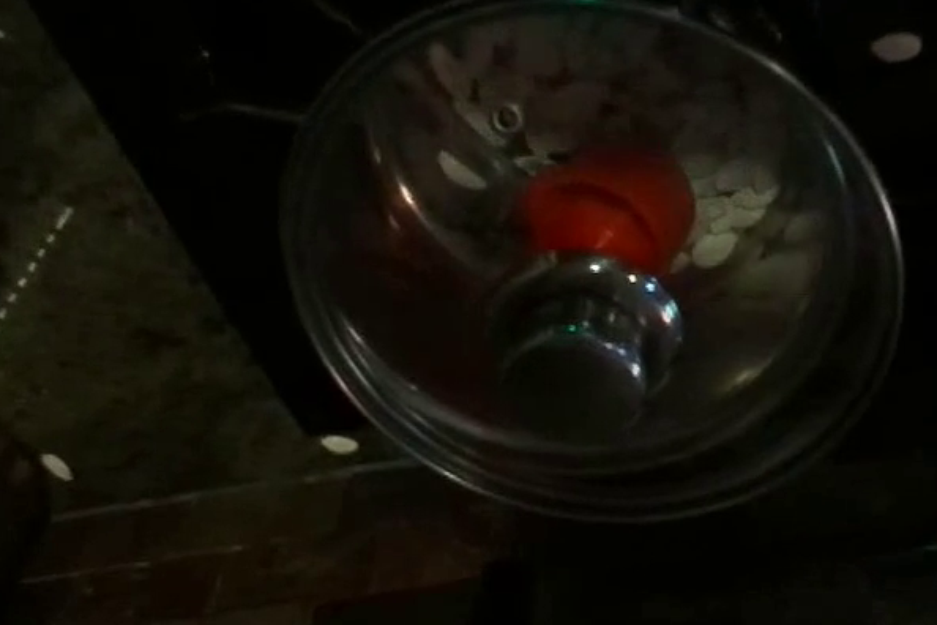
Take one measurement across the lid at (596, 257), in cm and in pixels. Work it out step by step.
True span ≈ 19.1 cm
Edges: (292, 156), (886, 354)
Span in pixels = √((886 - 292)² + (354 - 156)²) = 626 px
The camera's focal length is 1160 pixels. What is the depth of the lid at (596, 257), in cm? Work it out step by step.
Distance from the camera = focal length × true span / span in pixels = 1160 × 19.1 / 626 = 35.4 cm
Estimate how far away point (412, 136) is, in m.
0.433
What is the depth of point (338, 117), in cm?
32.7
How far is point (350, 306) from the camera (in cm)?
39.9
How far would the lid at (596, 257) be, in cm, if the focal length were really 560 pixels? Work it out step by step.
Distance from the camera = focal length × true span / span in pixels = 560 × 19.1 / 626 = 17.1 cm
